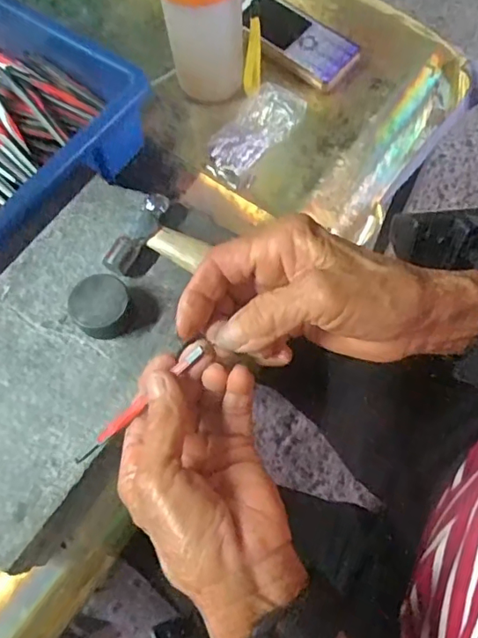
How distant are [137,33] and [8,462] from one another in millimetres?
406

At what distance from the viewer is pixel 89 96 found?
1.468 feet

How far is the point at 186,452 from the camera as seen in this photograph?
26.8 cm

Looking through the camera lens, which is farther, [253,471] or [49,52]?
[49,52]

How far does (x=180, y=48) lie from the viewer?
433mm

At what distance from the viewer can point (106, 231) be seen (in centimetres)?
37.2

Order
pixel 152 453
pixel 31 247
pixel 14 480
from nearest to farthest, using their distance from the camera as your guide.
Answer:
pixel 152 453 → pixel 14 480 → pixel 31 247

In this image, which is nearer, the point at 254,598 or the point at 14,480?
the point at 254,598

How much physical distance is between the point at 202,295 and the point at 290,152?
251 mm

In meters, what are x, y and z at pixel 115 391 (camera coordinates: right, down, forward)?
(-0.077, 0.045, 0.331)

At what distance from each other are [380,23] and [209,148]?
0.695 feet

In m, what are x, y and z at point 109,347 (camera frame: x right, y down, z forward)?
(-0.083, 0.018, 0.341)

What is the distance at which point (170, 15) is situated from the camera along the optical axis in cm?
40.8

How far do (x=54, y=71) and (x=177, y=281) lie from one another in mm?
233

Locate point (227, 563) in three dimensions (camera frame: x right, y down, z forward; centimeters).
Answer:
(-0.5, 9.9, 21.2)

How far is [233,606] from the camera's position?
208mm

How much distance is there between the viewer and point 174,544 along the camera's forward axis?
0.214 m

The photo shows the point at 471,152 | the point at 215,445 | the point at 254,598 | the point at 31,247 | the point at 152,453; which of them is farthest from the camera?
the point at 471,152

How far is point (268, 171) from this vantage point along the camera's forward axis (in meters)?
0.456

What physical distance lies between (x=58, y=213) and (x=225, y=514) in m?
0.255

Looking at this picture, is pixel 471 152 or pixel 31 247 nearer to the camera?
pixel 31 247

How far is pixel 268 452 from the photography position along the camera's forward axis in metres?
0.903

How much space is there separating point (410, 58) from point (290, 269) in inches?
14.27
